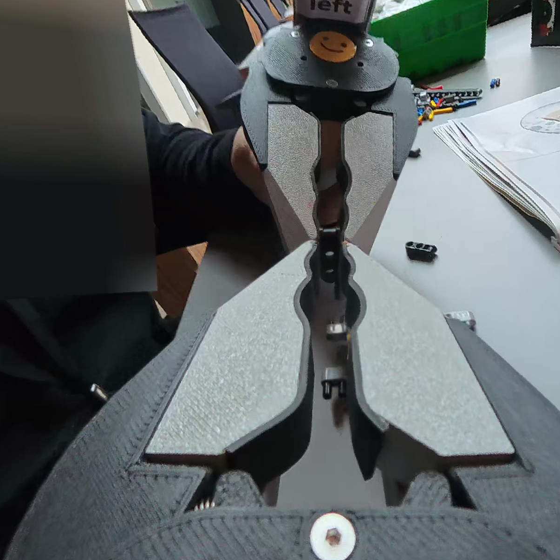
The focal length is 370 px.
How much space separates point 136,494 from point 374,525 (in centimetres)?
3.7

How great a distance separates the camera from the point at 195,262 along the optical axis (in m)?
1.15

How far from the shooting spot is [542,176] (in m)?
0.27

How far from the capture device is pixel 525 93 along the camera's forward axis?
405 millimetres

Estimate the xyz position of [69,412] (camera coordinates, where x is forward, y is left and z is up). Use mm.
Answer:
(274, 139, -89)

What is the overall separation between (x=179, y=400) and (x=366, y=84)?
181 mm

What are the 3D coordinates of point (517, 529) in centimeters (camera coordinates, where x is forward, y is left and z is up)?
(5.0, -3.5, -3.6)

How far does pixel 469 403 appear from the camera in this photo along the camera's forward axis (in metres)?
0.07

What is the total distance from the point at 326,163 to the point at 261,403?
177 millimetres

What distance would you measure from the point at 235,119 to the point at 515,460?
5.234ft

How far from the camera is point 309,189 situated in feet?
0.55

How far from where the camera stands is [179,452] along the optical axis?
0.07 metres

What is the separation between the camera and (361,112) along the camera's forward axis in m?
0.19

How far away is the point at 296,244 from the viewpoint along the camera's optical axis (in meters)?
0.16

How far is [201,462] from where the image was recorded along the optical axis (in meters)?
0.07

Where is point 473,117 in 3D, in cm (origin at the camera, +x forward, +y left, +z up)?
(40.4, -22.4, 18.8)
